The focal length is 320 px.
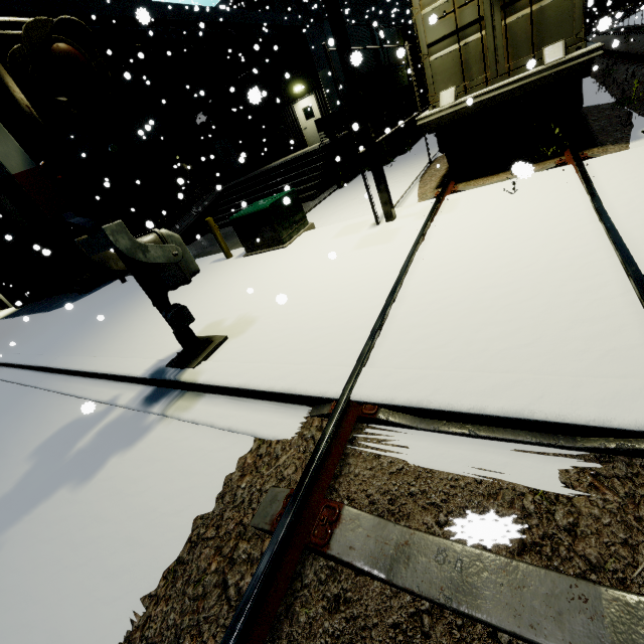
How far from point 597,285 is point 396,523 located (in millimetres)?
2599

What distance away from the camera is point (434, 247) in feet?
15.3

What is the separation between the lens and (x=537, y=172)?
18.3 feet

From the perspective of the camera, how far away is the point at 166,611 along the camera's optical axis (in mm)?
2115

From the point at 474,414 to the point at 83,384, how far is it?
6.56m

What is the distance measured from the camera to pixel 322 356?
3.43m

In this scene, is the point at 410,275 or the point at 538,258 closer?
the point at 538,258

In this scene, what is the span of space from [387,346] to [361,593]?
192 cm

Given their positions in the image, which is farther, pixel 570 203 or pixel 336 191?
pixel 336 191

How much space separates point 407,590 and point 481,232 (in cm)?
419

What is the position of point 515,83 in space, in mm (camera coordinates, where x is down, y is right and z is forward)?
(-4131, 3349, 5566)

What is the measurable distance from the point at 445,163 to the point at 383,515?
9.48m

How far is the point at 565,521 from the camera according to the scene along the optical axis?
5.57ft

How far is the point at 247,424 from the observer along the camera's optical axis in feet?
10.8

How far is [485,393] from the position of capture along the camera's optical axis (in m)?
2.26

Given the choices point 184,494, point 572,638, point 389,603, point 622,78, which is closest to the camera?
point 572,638

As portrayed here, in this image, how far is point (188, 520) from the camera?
2691 millimetres

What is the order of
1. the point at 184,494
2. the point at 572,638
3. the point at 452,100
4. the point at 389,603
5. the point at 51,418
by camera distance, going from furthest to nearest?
the point at 452,100 → the point at 51,418 → the point at 184,494 → the point at 389,603 → the point at 572,638

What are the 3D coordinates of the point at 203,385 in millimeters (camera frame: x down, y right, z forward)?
(790, -1462, 3982)

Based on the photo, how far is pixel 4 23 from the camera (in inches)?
118

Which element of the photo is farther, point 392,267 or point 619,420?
point 392,267

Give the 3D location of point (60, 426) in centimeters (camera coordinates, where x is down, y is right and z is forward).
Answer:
(162, -407, 502)

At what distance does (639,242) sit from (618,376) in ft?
6.09
